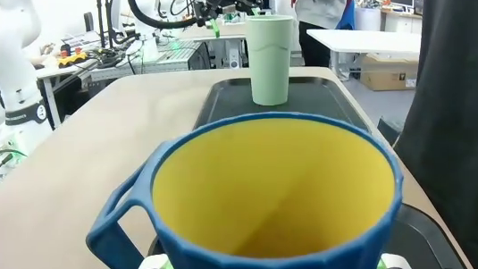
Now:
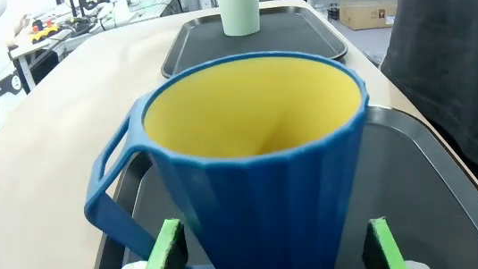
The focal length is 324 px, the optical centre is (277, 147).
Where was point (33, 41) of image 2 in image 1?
[60, 65]
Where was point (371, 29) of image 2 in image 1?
[390, 90]
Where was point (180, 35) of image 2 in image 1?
[209, 96]
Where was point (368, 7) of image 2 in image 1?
[389, 72]
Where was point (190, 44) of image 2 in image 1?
[220, 107]
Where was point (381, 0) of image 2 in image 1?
[402, 64]
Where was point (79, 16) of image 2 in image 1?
[107, 47]
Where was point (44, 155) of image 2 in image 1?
[70, 204]
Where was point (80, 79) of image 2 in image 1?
[108, 127]
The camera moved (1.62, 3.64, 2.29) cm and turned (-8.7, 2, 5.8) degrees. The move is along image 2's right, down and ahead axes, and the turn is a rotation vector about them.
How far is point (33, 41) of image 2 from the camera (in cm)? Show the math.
In image 1: (60, 65)
Lens distortion: too large to triangulate
Estimated depth: about 146.1 cm
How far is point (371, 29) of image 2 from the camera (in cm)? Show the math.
In image 1: (390, 90)
Lens distortion: too large to triangulate
Estimated depth: about 303.7 cm
